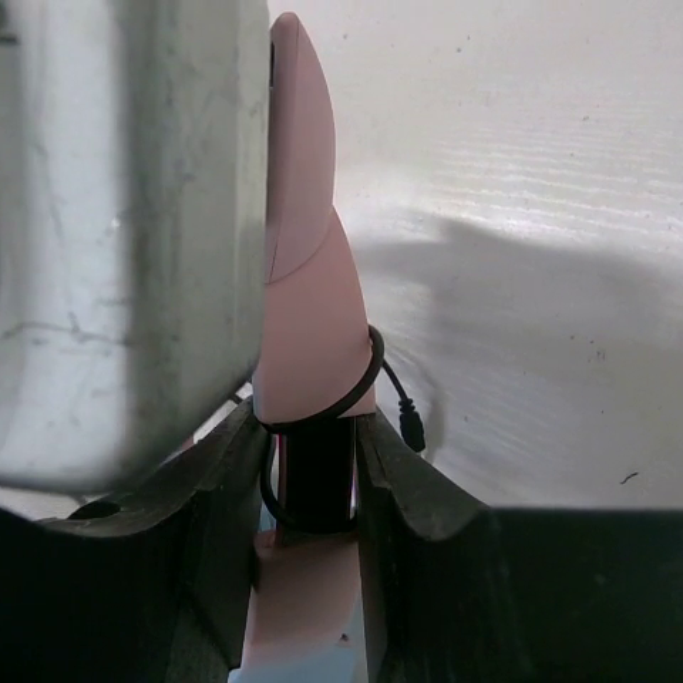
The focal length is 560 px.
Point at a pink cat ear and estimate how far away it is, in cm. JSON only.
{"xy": [300, 124], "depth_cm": 11.4}
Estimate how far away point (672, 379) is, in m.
0.167
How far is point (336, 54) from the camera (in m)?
0.271
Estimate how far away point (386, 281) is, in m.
0.237
